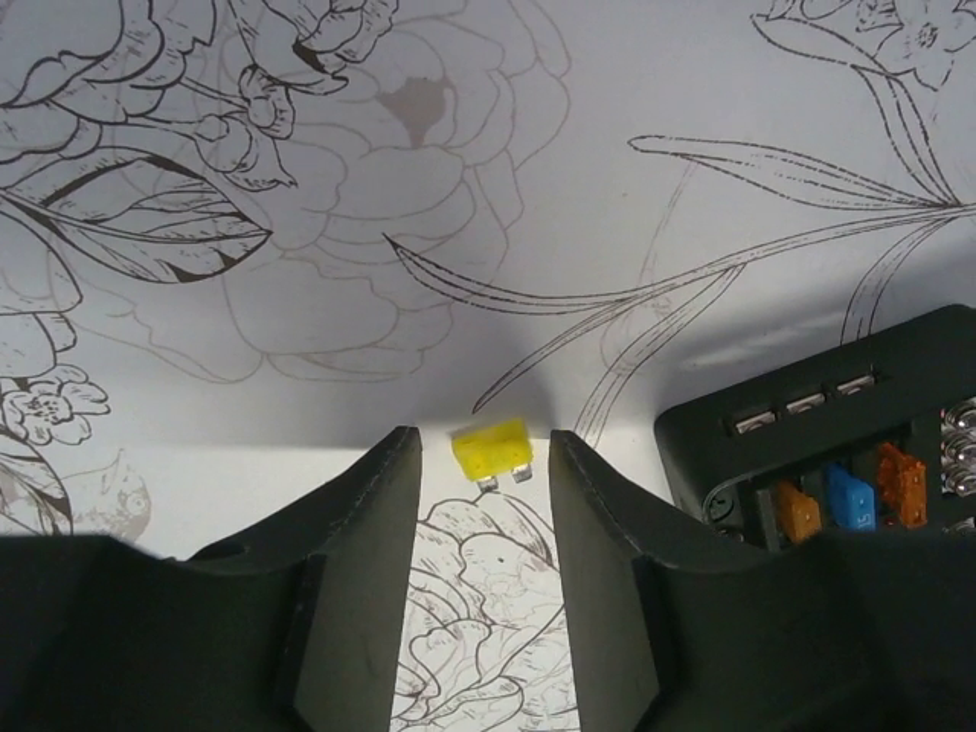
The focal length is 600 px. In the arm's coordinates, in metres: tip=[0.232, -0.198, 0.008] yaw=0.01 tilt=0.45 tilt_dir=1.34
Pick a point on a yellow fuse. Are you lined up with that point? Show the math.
Yellow fuse: at (493, 450)
Where the gripper would land: (462, 431)
Error right in the picture ≈ 0.008 m
Error up in the picture ≈ -0.004 m
Picture right, in the arm's axes = (cos(yaw), sin(yaw)) = (cos(0.01), sin(0.01)) = (1.000, 0.010)
Picture up, in the arm's axes = (-sin(yaw), cos(yaw)) = (-0.010, 1.000)
Move = error right * picture right + error up * picture up = 0.008 * (1.000, 0.010) + (-0.004) * (-0.010, 1.000) = (0.008, -0.004) m
Goal = tip + move = (0.232, -0.198) + (0.008, -0.004) = (0.240, -0.202) m
Distance to move = sqrt(0.008^2 + (-0.004)^2) = 0.009 m
Lined up (within 0.02 m)? 0.009 < 0.02, so yes
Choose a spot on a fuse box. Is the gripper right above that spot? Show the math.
Fuse box: at (851, 438)
Where the gripper would land: (462, 431)
Error right in the picture ≈ 0.082 m
Error up in the picture ≈ 0.012 m
Picture right, in the arm's axes = (cos(yaw), sin(yaw)) = (cos(0.01), sin(0.01)) = (1.000, 0.010)
Picture up, in the arm's axes = (-sin(yaw), cos(yaw)) = (-0.010, 1.000)
Move = error right * picture right + error up * picture up = 0.082 * (1.000, 0.010) + 0.012 * (-0.010, 1.000) = (0.082, 0.013) m
Goal = tip + move = (0.232, -0.198) + (0.082, 0.013) = (0.314, -0.185) m
Distance to move = sqrt(0.082^2 + 0.013^2) = 0.083 m
Lined up (within 0.02 m)? 0.083 >= 0.02, so no
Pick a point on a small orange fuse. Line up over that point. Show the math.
Small orange fuse: at (900, 471)
Where the gripper would land: (462, 431)
Error right in the picture ≈ 0.098 m
Error up in the picture ≈ 0.002 m
Picture right, in the arm's axes = (cos(yaw), sin(yaw)) = (cos(0.01), sin(0.01)) = (1.000, 0.010)
Picture up, in the arm's axes = (-sin(yaw), cos(yaw)) = (-0.010, 1.000)
Move = error right * picture right + error up * picture up = 0.098 * (1.000, 0.010) + 0.002 * (-0.010, 1.000) = (0.098, 0.003) m
Goal = tip + move = (0.232, -0.198) + (0.098, 0.003) = (0.330, -0.195) m
Distance to move = sqrt(0.098^2 + 0.003^2) = 0.098 m
Lined up before moving (within 0.02 m)? 0.098 >= 0.02, so no
